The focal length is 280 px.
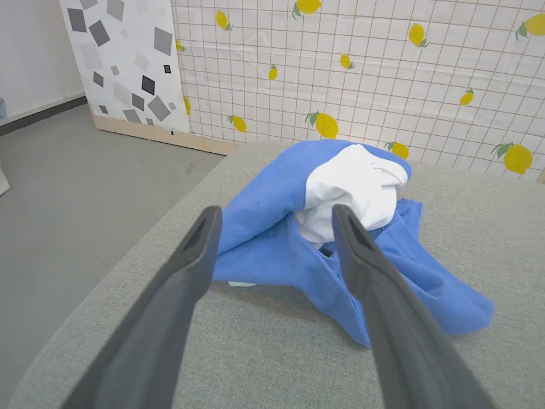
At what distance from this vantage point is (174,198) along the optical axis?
0.995m

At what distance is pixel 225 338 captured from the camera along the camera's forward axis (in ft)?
0.725

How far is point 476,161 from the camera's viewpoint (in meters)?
0.897

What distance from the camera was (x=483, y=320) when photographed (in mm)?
206

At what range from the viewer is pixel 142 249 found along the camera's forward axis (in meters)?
0.292

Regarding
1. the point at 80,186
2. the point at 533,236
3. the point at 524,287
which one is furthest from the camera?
the point at 80,186

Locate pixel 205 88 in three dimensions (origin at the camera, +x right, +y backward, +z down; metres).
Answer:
(-0.261, -1.065, -0.450)

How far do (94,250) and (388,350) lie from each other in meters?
0.918

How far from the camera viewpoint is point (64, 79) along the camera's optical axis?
5.069 feet

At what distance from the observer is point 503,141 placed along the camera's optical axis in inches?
33.08

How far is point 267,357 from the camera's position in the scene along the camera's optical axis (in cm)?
21.0

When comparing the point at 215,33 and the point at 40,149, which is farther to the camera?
the point at 40,149

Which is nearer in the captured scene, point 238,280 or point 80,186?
point 238,280

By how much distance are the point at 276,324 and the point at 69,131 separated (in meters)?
1.706

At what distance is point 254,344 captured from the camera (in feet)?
0.713

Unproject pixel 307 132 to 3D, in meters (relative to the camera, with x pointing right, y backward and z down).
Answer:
(0.129, -1.033, -0.268)

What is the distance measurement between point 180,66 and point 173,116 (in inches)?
8.65

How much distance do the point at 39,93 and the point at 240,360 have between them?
1921 mm

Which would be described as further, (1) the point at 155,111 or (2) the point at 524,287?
(1) the point at 155,111

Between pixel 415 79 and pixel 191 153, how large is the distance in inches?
36.29

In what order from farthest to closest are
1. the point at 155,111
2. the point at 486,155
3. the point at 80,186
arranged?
the point at 155,111, the point at 80,186, the point at 486,155

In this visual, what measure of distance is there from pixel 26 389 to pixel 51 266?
2.405 ft

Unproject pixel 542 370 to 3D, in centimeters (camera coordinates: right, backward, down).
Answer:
(19.7, -19.9, 12.1)
